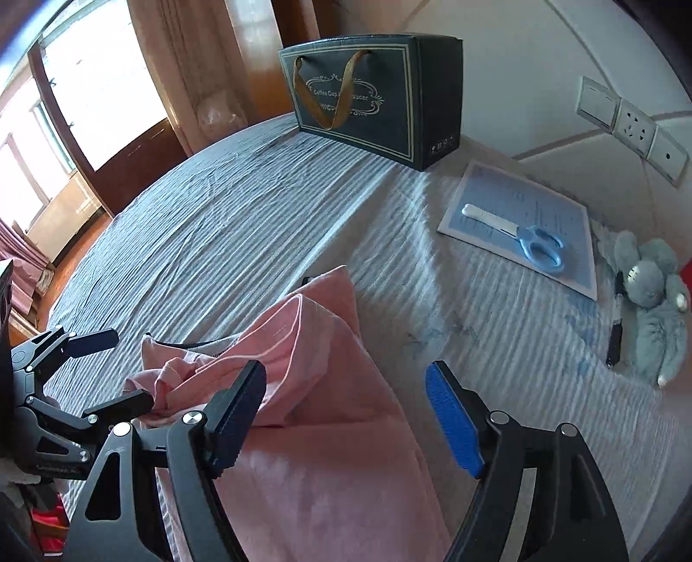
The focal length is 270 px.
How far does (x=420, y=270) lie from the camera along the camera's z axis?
228mm

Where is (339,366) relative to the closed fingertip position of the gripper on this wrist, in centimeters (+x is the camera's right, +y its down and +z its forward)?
(-0.4, 0.9, 3.3)

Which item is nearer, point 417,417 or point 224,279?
point 417,417

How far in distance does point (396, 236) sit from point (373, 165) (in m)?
0.141

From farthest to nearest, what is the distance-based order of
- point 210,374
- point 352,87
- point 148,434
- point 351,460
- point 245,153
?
point 245,153 > point 352,87 > point 210,374 > point 351,460 > point 148,434

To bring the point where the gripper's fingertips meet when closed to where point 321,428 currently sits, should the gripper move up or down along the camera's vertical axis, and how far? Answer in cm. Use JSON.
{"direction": "down", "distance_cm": 4.7}

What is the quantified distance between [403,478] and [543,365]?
0.453ft

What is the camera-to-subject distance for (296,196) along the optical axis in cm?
31.9

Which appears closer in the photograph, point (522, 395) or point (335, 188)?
point (522, 395)

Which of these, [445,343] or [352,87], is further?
[352,87]

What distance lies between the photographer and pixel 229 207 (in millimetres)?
338

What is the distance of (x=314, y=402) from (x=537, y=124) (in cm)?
61.6

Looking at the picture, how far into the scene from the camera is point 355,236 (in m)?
0.262

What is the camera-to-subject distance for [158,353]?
19.6 cm

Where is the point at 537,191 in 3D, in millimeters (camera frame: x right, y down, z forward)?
(256, -134, 264)

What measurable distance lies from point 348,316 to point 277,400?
0.087m

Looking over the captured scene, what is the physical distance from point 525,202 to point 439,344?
0.220m

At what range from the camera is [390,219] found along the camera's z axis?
27.0 cm

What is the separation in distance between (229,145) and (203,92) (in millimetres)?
981

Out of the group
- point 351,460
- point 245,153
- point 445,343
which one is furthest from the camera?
point 245,153

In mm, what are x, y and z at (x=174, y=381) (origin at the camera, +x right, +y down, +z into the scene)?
(-121, 63, 156)

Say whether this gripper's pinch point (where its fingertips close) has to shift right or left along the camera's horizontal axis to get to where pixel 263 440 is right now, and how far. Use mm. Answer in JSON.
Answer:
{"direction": "left", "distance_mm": 52}

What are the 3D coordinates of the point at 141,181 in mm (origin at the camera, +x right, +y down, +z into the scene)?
(-1165, -644, 1103)

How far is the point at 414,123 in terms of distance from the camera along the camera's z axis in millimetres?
263

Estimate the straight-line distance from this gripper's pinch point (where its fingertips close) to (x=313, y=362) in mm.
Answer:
30

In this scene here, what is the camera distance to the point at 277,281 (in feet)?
0.814

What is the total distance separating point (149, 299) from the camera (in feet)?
0.883
